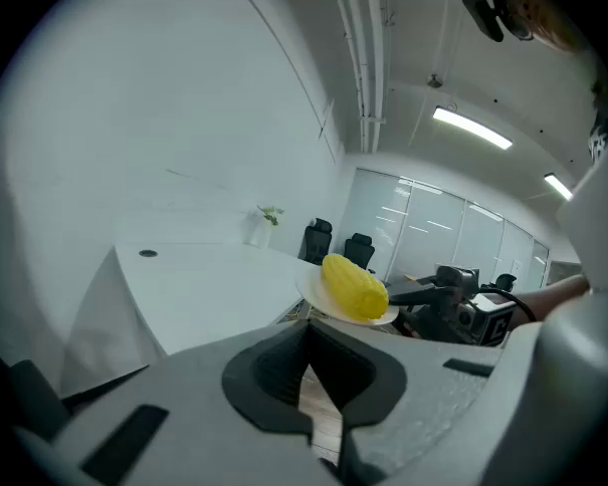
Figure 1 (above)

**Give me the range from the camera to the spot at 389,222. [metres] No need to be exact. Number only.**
2.5

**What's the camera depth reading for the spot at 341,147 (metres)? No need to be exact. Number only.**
2.4

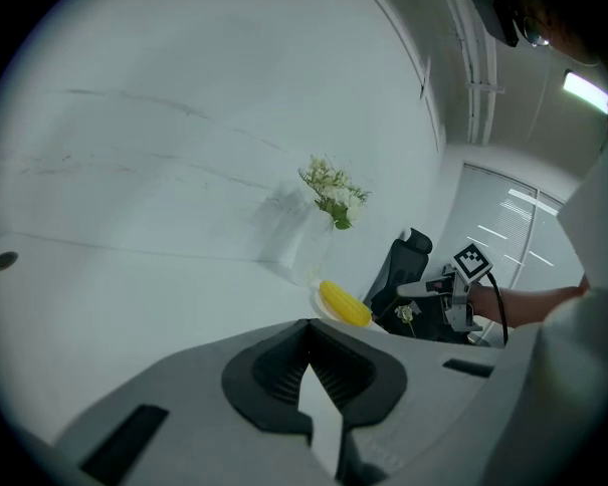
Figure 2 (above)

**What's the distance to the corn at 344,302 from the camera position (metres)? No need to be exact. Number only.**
0.3

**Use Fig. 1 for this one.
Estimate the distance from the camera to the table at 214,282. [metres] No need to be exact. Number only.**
0.4

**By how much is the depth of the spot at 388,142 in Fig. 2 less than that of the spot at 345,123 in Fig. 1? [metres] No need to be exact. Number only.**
1.6

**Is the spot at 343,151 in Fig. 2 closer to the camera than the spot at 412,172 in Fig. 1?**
Yes.

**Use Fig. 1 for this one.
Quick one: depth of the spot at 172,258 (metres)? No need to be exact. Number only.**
0.4

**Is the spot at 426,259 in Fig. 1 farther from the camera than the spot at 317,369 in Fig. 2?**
Yes.

